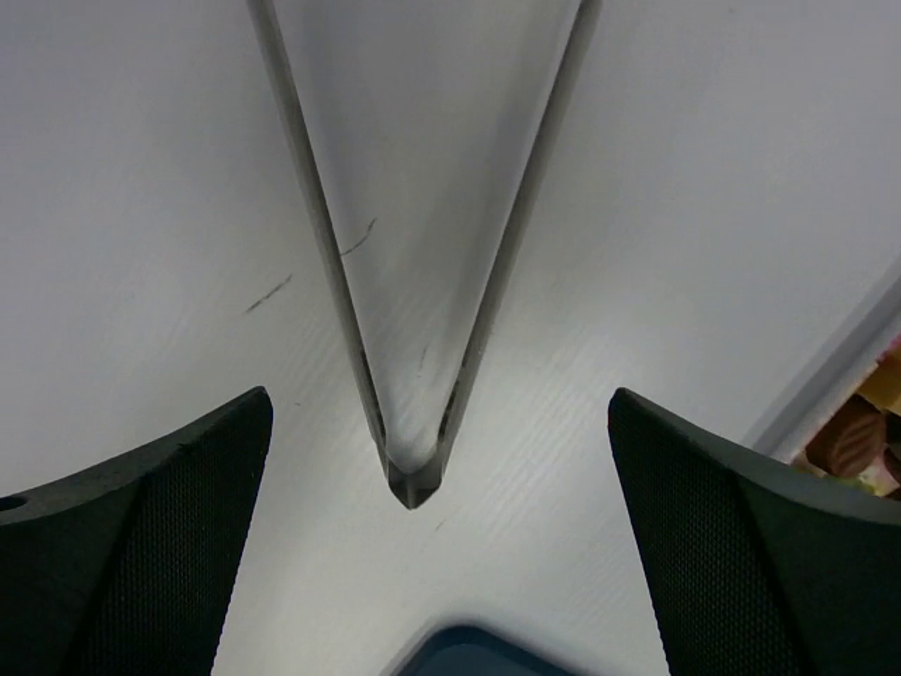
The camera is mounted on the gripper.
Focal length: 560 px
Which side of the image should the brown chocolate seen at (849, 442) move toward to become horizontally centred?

left

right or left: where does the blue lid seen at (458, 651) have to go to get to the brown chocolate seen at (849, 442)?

right

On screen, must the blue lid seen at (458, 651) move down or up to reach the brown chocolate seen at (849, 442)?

up

